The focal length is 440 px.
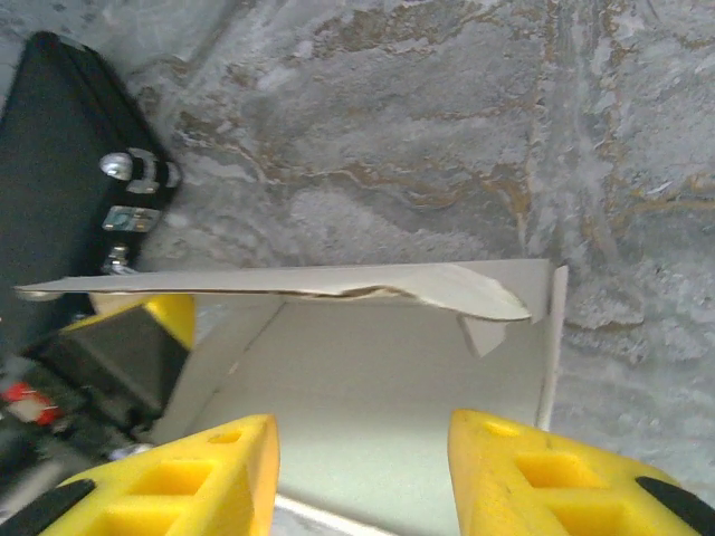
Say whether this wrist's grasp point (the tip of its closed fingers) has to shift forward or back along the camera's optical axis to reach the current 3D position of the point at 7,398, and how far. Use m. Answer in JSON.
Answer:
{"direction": "forward", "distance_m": 0.072}

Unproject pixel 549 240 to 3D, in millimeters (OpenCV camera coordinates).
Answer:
(100, -15, 228)

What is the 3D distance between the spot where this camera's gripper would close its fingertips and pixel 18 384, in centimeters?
15.1

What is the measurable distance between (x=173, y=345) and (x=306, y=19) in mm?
242

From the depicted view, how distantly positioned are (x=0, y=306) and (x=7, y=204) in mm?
104

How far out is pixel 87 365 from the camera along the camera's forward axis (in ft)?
0.656

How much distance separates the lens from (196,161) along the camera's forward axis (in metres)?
0.377

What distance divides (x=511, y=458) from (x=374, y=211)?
0.224m

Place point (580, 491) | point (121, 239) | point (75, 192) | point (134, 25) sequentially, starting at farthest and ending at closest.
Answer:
point (134, 25) > point (121, 239) > point (75, 192) > point (580, 491)

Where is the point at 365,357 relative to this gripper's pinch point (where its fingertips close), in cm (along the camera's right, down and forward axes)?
(0.3, 1.7, 16.0)

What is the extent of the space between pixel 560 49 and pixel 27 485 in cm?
31.7

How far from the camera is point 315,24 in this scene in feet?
1.006

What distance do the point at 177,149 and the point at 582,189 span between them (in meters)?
0.333

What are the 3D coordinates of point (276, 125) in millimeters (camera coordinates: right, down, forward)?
(-62, -108, 327)

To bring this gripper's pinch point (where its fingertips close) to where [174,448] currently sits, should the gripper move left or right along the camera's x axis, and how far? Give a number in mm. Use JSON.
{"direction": "left", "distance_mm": 33}

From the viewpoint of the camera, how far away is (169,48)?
0.396 meters

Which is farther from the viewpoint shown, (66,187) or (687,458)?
(66,187)

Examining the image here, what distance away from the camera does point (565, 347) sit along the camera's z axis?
0.224 metres

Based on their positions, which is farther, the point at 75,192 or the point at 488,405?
the point at 75,192

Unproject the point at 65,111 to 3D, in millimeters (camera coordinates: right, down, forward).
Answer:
(-247, -133, 364)

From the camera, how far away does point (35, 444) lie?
0.166 metres

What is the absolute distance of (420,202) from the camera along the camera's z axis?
266 mm

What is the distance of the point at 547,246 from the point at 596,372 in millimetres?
68

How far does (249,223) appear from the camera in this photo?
344 millimetres

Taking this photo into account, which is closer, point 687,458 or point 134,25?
point 687,458

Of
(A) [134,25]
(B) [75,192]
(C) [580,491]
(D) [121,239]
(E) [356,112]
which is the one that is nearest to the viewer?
(C) [580,491]

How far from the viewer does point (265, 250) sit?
0.335 meters
